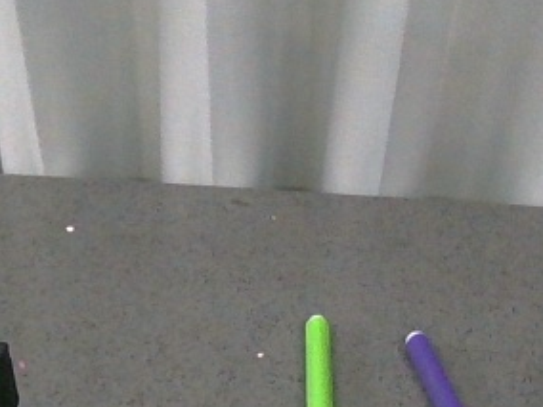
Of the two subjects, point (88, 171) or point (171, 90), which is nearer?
point (171, 90)

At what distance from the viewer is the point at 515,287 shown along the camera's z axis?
57.5 cm

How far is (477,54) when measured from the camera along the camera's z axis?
0.644 meters

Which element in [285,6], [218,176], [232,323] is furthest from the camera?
[218,176]

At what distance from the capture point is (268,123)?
0.662 meters

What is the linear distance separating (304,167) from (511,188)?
0.614 feet

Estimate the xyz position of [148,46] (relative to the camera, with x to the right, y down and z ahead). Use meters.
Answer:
(-0.102, -0.129, 0.627)

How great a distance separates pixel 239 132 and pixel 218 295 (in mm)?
166

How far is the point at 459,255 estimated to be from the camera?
0.606 metres

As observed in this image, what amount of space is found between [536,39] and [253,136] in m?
0.245

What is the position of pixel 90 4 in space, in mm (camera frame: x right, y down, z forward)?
(-147, -161, 617)

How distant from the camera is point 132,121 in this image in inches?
26.79

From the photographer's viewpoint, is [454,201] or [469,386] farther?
[454,201]

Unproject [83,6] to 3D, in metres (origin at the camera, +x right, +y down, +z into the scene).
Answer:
(-0.153, -0.159, 0.614)

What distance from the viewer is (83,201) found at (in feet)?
2.118

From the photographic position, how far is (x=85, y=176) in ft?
2.259

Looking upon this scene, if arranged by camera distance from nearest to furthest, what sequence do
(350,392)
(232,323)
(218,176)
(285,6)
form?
(350,392)
(232,323)
(285,6)
(218,176)

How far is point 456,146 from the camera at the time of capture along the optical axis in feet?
2.260

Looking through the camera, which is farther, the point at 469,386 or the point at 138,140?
the point at 138,140

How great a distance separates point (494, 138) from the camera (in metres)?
0.691

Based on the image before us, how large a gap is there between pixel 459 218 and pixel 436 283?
0.105m

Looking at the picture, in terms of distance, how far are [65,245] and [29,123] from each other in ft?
0.392

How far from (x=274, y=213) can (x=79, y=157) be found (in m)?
0.184
